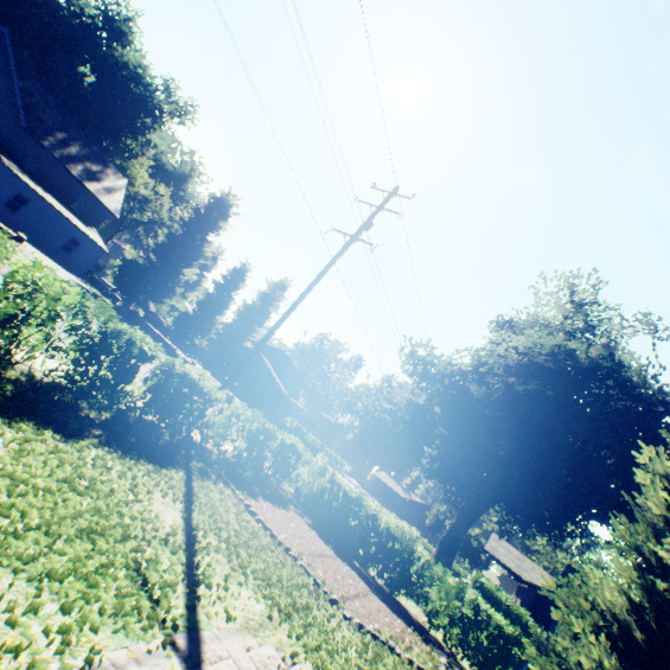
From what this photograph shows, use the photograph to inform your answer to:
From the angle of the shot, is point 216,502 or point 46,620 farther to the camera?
point 216,502

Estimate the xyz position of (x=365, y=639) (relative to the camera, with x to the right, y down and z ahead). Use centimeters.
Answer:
(62, 603, 778)

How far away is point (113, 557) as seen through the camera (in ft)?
14.3

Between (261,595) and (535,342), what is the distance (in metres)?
22.0

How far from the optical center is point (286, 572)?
784 centimetres

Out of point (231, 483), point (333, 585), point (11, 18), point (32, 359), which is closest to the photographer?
point (32, 359)

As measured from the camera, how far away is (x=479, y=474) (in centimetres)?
2306

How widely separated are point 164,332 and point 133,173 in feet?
65.0

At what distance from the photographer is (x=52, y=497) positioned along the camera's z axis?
4528mm

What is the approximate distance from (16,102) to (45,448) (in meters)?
39.3

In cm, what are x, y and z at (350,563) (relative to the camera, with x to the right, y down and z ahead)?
(53, 754, 1287)

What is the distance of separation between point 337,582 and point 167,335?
46.3 meters

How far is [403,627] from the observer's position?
34.9 feet

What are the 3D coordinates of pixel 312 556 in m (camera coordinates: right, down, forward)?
(-0.59, 5.88, 10.38)

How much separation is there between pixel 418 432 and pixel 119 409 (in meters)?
28.5

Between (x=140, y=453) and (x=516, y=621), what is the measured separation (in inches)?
1581

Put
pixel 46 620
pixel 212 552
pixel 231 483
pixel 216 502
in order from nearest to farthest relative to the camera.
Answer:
pixel 46 620, pixel 212 552, pixel 216 502, pixel 231 483

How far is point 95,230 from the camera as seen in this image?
38611 mm

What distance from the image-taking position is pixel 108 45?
43.6m

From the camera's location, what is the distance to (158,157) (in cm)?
7231

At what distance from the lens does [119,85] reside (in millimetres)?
48638

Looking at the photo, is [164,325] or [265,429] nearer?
[265,429]

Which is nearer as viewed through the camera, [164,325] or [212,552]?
[212,552]
